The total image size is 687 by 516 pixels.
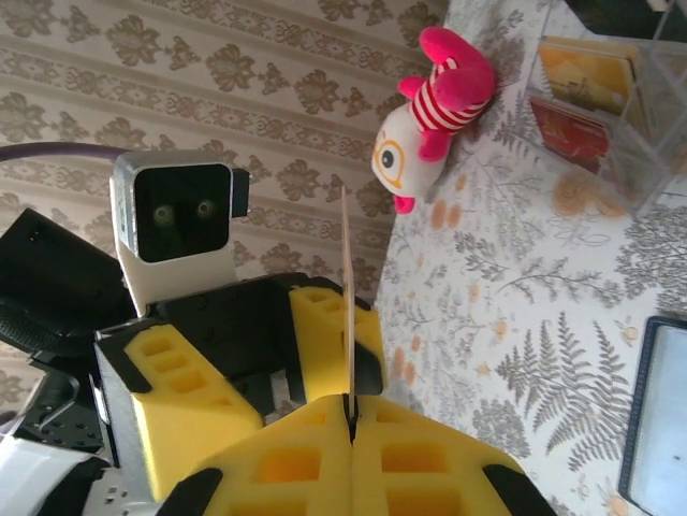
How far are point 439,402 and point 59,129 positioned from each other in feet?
2.067

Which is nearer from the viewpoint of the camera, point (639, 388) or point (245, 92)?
point (639, 388)

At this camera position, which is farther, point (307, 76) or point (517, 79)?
point (307, 76)

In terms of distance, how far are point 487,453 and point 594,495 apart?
258 mm

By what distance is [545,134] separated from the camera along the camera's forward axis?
311mm

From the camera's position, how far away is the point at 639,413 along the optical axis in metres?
0.234

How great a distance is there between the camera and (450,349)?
0.446m

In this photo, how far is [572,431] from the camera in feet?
0.916

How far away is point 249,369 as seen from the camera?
0.203 m

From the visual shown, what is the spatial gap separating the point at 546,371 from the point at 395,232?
376 millimetres

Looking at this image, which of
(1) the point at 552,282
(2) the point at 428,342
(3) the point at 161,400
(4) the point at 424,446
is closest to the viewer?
(4) the point at 424,446

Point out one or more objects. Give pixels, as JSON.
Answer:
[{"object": "clear box", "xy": [601, 108]}, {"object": "card", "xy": [347, 290]}]

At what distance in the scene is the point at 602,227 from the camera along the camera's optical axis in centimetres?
28.4

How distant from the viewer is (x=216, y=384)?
0.426 ft

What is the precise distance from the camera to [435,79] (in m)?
0.451

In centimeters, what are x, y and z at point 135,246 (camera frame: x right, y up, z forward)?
(-8.5, 0.4, 16.8)

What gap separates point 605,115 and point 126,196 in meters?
0.250

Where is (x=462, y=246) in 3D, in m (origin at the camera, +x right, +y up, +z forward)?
(0.126, 0.012, 0.457)
